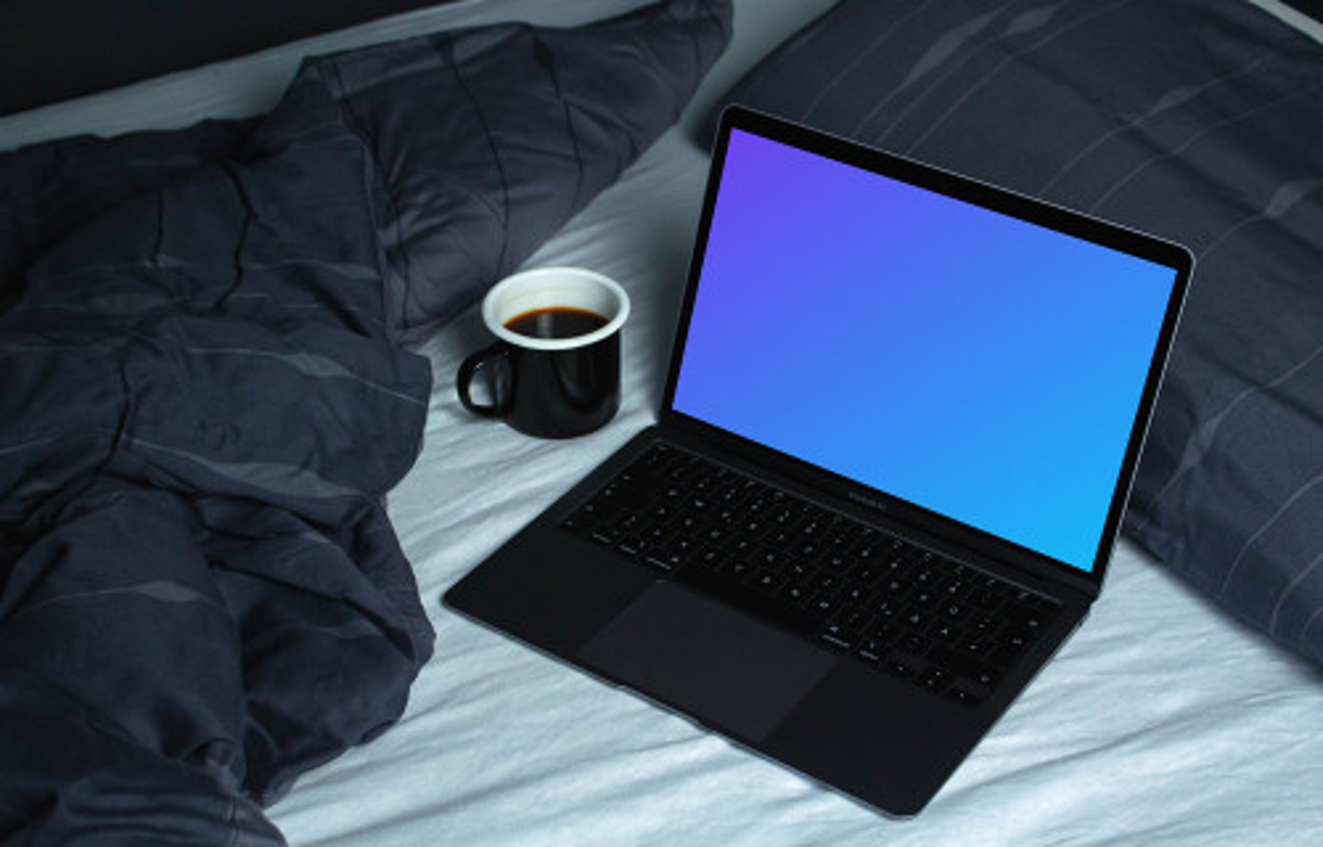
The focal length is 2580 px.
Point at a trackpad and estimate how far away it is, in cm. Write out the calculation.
Location: (707, 660)
Edge pixels: (594, 636), (810, 689)
Size in pixels = sqrt((810 - 594)^2 + (689 - 636)^2) = 222 px
True size ≈ 12.1 cm
Depth = focal length * true size / size in pixels = 2580 * 12.1 / 222 = 140.6 cm
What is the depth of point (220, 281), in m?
1.544
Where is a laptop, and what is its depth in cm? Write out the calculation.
Location: (858, 467)
Edge pixels: (668, 705), (1059, 207)
Size in pixels = sqrt((1059 - 668)^2 + (705 - 207)^2) = 633 px
True size ≈ 35.4 cm
Depth = focal length * true size / size in pixels = 2580 * 35.4 / 633 = 144.3 cm
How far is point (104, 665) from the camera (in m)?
1.274
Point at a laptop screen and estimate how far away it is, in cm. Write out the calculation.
Location: (922, 342)
Edge pixels: (705, 252), (1128, 432)
Size in pixels = sqrt((1128 - 705)^2 + (432 - 252)^2) = 460 px
True size ≈ 26.0 cm
Depth = focal length * true size / size in pixels = 2580 * 26.0 / 460 = 145.8 cm
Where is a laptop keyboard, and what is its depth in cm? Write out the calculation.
Location: (818, 570)
Edge pixels: (601, 490), (1025, 649)
Size in pixels = sqrt((1025 - 601)^2 + (649 - 490)^2) = 453 px
True size ≈ 25.2 cm
Depth = focal length * true size / size in pixels = 2580 * 25.2 / 453 = 143.5 cm
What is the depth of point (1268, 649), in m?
1.416
